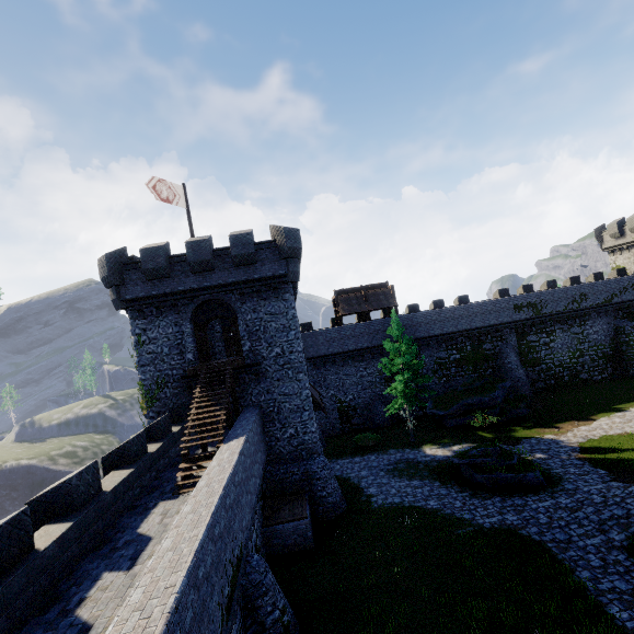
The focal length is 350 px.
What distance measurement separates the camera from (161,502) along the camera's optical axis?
12.4 metres

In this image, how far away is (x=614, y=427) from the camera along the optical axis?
24851mm

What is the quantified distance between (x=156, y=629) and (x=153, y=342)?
56.8 feet

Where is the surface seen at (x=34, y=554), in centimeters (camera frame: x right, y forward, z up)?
(-663, 824, -557)

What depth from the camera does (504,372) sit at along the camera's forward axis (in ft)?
119

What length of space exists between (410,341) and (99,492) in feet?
73.7

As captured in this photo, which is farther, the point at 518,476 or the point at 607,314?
the point at 607,314

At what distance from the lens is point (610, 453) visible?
21287mm

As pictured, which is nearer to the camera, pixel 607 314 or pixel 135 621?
pixel 135 621

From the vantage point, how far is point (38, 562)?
818 centimetres

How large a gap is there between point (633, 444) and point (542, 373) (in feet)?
51.7

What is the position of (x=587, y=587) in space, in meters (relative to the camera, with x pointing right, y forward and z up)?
(9.41, 12.18, -9.42)

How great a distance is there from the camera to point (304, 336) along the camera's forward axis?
35008mm

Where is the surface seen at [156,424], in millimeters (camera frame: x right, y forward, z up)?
(-7687, 16740, -5119)

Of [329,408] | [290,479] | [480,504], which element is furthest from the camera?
[329,408]

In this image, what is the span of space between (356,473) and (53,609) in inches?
771

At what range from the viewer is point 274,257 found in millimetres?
20958

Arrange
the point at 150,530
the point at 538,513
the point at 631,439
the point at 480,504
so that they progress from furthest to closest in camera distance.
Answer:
1. the point at 631,439
2. the point at 480,504
3. the point at 538,513
4. the point at 150,530

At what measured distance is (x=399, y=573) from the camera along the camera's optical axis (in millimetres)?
14658

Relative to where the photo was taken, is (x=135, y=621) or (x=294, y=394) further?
(x=294, y=394)

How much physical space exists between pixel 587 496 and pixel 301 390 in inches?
597

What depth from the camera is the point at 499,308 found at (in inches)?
1435

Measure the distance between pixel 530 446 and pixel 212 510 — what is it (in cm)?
2336
